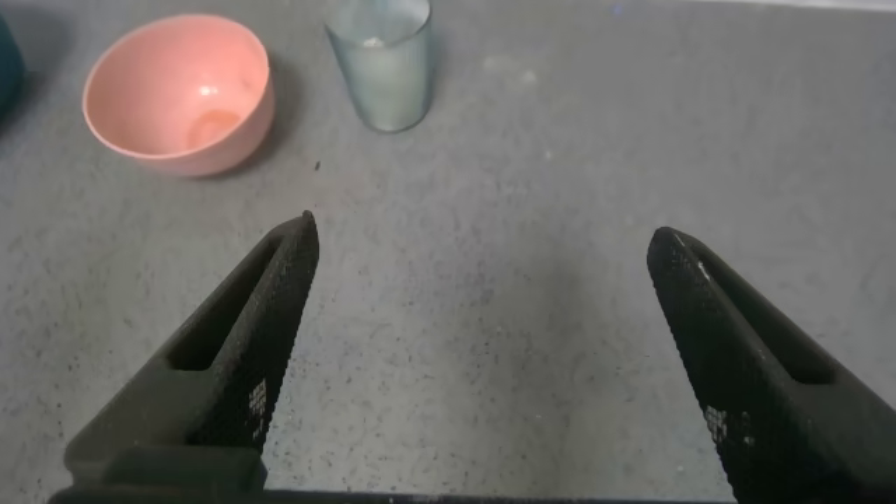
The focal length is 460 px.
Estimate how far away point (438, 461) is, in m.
0.32
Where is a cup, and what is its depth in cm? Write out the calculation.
Location: (378, 63)
Opposite edges: (339, 66), (429, 66)
Apparent span = 429 - 339 = 90 px
True span ~ 7.2 cm
Depth = focal length * true span / apparent span = 460 * 7.2 / 90 = 36.8 cm
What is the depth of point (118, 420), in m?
0.07
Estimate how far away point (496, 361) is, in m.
0.35
